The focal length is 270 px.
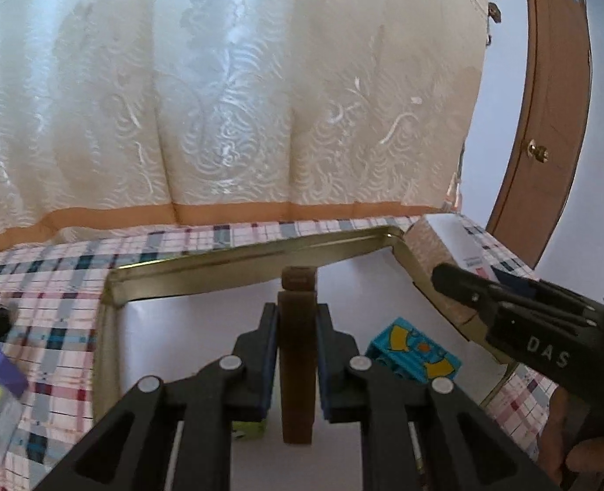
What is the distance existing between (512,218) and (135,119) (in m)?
0.913

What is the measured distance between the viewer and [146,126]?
231mm

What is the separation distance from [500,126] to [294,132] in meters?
0.528

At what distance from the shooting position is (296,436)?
0.119 m

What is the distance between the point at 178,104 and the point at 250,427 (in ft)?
0.957

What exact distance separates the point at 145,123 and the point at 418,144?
0.356 metres

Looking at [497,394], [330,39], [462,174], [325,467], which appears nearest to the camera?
[325,467]

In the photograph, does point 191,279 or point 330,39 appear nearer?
point 191,279

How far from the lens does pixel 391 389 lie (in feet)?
0.216

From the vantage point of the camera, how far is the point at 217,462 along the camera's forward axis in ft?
0.137

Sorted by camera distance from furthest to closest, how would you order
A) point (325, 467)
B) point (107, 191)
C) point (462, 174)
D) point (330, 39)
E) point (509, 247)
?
point (509, 247), point (462, 174), point (107, 191), point (330, 39), point (325, 467)

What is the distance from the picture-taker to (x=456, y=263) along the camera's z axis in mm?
146

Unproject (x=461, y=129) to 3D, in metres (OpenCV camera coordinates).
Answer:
(0.263, -0.190, 0.353)

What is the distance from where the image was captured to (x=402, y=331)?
0.179m

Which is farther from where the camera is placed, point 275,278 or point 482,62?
point 482,62

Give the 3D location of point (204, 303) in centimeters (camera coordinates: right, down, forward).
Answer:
(-8.2, 4.9, 21.3)

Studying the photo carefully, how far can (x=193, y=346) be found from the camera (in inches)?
6.99

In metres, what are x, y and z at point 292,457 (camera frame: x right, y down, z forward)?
(-0.005, 0.126, 0.123)

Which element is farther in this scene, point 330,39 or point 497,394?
point 330,39

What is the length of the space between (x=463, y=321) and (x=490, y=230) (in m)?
0.739

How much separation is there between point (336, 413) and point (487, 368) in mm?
203

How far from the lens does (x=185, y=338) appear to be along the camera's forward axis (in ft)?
0.595

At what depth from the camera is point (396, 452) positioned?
45 millimetres
